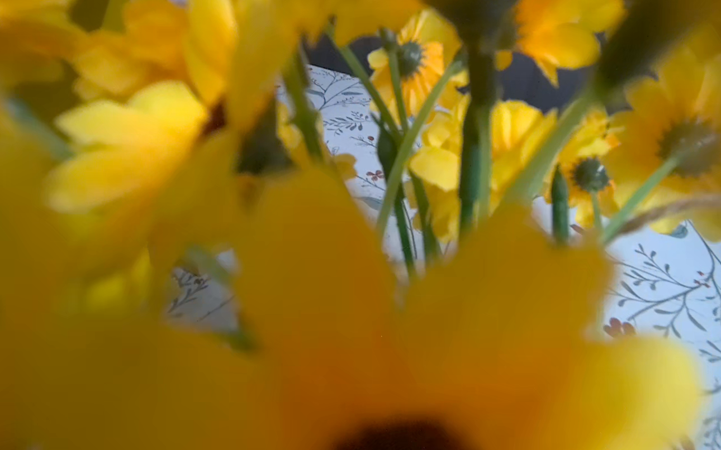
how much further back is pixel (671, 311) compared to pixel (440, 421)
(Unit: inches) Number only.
5.9
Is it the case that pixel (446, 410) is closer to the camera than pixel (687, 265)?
Yes.
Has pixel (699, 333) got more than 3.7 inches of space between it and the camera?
Yes.
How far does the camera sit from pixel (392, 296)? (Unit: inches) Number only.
1.8
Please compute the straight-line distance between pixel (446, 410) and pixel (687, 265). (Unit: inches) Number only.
10.7
